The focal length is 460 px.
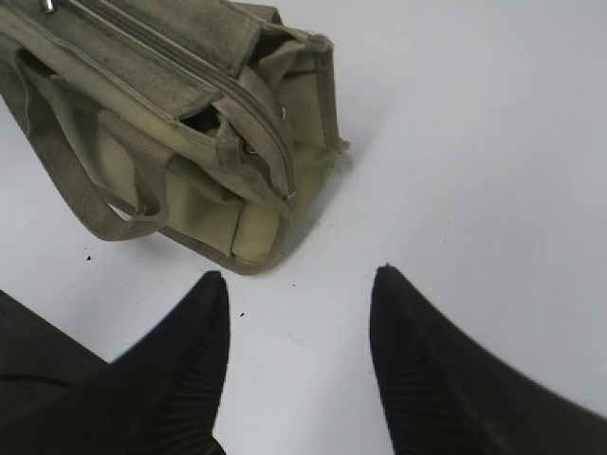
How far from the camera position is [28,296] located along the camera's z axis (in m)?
0.41

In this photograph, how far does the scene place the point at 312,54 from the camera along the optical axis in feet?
0.93

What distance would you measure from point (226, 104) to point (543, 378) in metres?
0.32

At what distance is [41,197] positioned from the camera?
0.45 meters

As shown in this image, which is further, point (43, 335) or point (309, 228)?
point (43, 335)

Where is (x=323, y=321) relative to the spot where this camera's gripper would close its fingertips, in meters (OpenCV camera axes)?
(0.016, 0.068, 0.267)

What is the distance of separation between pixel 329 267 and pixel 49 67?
25.4cm

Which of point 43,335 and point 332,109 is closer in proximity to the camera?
point 332,109

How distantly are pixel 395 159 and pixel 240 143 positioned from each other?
223mm

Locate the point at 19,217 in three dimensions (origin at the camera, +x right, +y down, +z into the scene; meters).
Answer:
(-0.270, 0.007, 0.443)

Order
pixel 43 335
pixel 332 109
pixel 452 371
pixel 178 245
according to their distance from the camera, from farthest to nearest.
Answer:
pixel 43 335 → pixel 178 245 → pixel 332 109 → pixel 452 371

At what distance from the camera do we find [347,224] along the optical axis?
42.2cm

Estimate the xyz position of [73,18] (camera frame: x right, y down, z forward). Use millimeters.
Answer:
(-134, -111, 270)

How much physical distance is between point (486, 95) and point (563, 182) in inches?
4.43

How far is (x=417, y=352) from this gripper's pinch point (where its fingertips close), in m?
0.04

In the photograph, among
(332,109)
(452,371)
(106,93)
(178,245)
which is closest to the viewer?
(452,371)

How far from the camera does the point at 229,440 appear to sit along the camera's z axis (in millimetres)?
358

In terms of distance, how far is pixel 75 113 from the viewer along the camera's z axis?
1.034 feet

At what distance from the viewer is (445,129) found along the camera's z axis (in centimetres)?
45.4

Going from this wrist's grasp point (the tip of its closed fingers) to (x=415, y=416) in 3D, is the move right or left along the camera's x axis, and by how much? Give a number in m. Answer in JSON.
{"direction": "right", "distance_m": 0.021}

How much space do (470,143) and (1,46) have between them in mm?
378

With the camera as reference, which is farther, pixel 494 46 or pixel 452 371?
pixel 494 46

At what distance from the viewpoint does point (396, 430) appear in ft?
0.32

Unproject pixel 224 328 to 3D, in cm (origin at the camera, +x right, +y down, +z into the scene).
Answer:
(-2.0, 2.8, 11.2)

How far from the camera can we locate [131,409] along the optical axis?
0.209 feet

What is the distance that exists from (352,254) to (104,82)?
0.793 ft

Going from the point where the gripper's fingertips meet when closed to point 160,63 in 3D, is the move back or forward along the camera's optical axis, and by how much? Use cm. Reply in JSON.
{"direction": "forward", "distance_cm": 13.8}
